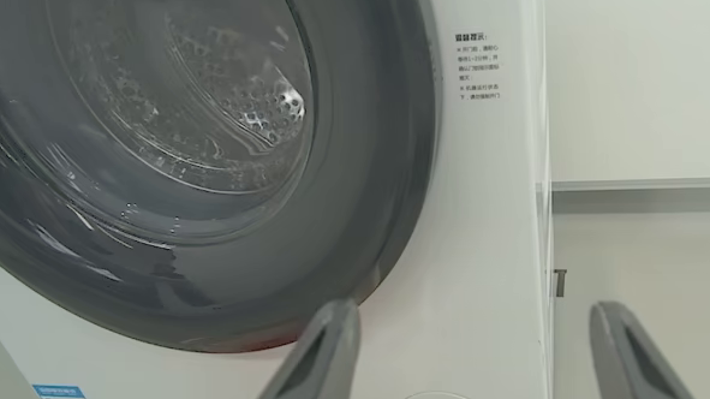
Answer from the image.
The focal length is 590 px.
Prompt: What's the z-distance of the spot at 126,362 from the camera?
Response: 622 mm

Prompt: Is the spot at 445,385 farther from the camera than the spot at 23,304, or is it the other way around?
Response: The spot at 23,304

Prompt: Estimate the camera's range to the spot at 609,189.
Response: 1130 mm

Prompt: i need the depth for the spot at 243,298
Response: 491 mm

Prompt: which one is more distant the spot at 453,383 or the spot at 335,234
Response: The spot at 453,383

Prompt: What's the spatial distance between the spot at 445,385 and the spot at 243,298?
Response: 196 mm

